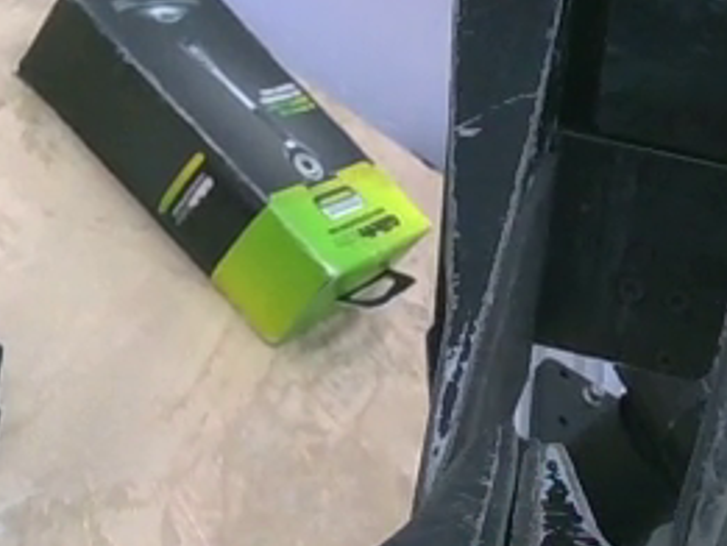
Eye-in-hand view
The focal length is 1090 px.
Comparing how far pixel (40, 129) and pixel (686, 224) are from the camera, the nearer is pixel (686, 224).
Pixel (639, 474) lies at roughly 0.49 meters from the camera.
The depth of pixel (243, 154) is 0.52 meters.
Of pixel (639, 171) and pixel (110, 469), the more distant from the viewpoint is pixel (110, 469).
